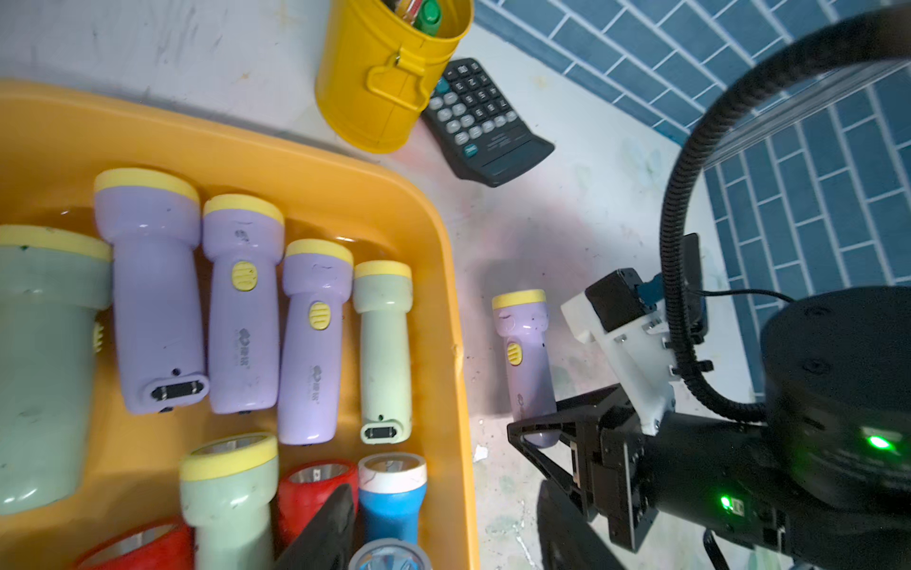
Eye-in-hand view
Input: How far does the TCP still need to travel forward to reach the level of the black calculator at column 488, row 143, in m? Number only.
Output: 0.307
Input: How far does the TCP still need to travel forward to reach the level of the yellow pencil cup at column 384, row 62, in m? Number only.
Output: 0.197
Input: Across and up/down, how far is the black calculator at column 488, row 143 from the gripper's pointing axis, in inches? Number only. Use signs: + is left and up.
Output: -1.8, 3.1
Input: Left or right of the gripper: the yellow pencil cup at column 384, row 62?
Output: left
